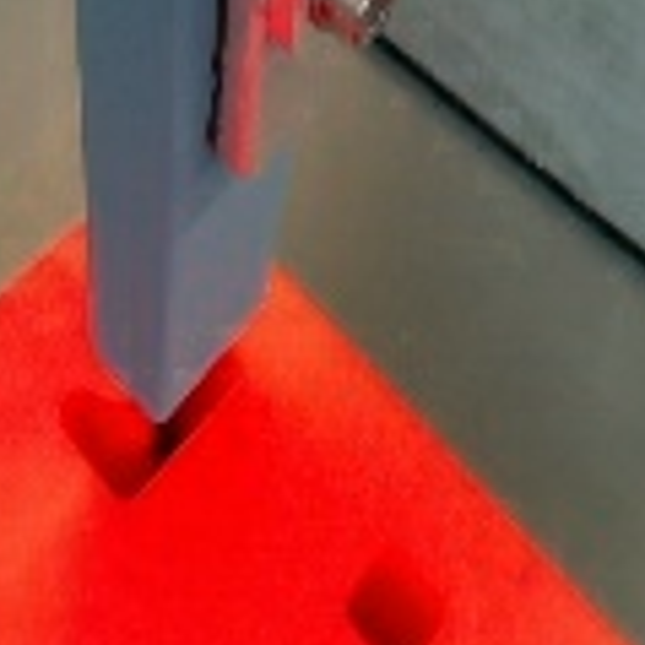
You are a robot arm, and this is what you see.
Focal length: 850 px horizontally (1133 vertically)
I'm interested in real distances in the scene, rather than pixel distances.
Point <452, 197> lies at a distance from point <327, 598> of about 15.9 centimetres.
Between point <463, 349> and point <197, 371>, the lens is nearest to point <197, 371>.
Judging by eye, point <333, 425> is 21.6 centimetres from the camera.
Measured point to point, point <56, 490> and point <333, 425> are 6.9 centimetres apart.
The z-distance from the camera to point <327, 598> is 19.7 centimetres.
